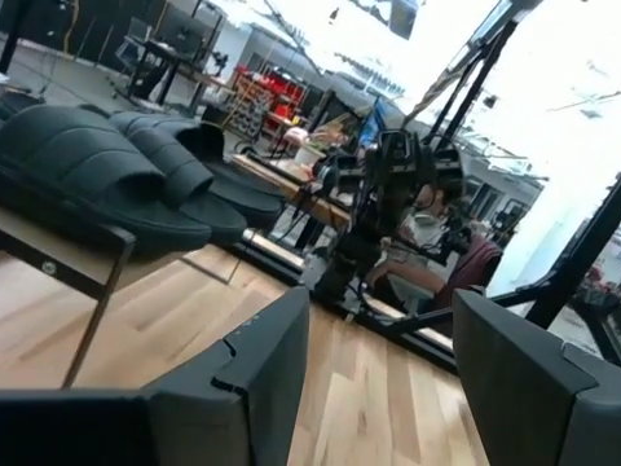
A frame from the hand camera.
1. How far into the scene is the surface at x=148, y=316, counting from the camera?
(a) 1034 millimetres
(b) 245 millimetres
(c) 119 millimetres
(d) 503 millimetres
(d) 503 millimetres
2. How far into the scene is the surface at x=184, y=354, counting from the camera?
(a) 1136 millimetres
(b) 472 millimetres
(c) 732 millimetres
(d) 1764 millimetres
(b) 472 millimetres
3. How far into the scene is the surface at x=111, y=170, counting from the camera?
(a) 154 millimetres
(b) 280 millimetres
(b) 280 millimetres
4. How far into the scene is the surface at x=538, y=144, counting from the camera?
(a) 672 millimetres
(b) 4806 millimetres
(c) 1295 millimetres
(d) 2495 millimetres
(b) 4806 millimetres
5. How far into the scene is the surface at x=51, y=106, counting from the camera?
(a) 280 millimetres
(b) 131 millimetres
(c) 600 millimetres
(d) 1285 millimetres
(a) 280 millimetres
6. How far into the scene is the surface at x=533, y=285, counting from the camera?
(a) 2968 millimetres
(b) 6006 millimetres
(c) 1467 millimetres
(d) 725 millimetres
(d) 725 millimetres
